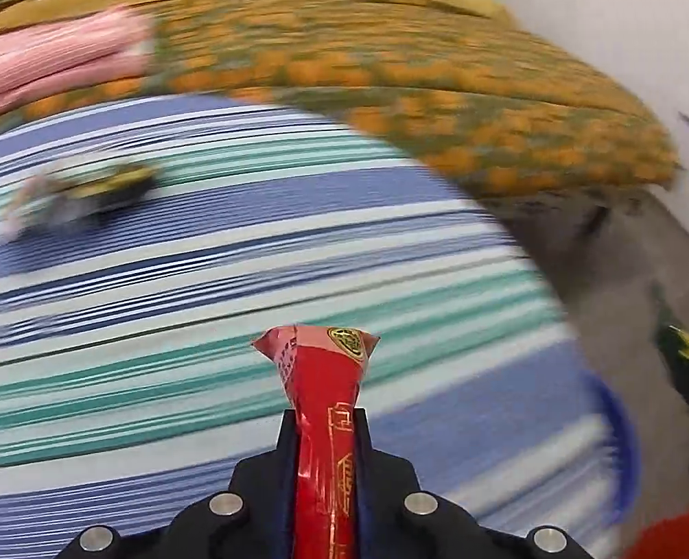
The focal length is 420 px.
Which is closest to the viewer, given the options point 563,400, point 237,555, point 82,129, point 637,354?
point 237,555

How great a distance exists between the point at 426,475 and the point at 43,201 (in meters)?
0.268

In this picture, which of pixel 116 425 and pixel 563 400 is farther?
pixel 563 400

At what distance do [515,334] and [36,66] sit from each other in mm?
561

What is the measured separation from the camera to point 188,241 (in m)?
0.256

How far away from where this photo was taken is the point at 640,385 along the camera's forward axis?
0.849m

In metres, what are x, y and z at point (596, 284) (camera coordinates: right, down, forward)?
(0.738, -0.002, 1.072)

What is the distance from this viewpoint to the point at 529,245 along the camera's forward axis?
111.6 centimetres

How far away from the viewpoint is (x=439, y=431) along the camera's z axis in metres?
0.193

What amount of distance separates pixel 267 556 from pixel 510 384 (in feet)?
0.634

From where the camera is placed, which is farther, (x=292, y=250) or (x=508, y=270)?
(x=508, y=270)

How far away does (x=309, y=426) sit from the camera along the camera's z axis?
97 millimetres

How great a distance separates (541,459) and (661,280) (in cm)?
144.7

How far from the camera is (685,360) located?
0.566 ft

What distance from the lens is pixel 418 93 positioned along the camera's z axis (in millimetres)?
564

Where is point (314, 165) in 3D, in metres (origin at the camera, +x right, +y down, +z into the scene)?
(-0.024, -0.096, 0.343)

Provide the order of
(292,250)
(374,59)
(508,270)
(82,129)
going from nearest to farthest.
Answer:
1. (292,250)
2. (508,270)
3. (82,129)
4. (374,59)

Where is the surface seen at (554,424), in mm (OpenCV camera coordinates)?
(119, 78, 205)

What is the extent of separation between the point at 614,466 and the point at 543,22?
235.0 centimetres

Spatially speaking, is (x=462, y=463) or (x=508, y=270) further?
(x=508, y=270)

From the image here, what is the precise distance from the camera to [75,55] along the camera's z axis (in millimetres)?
369

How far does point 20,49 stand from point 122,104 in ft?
0.646

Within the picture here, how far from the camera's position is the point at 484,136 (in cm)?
60.0
